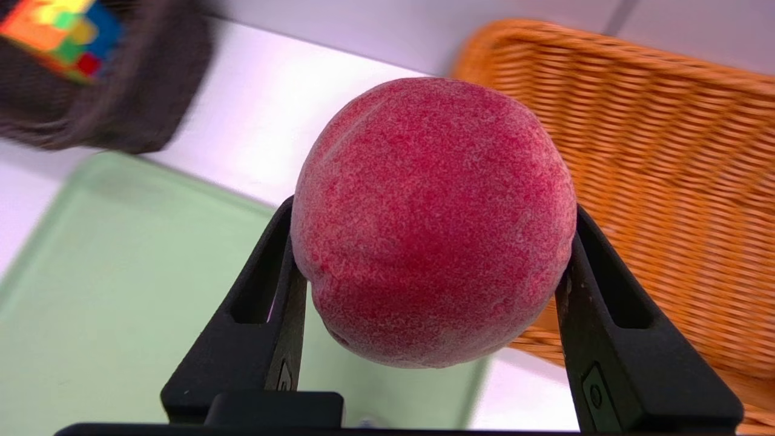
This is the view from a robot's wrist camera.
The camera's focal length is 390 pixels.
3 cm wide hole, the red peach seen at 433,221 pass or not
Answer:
no
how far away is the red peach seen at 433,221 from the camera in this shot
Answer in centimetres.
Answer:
Around 7.5 cm.
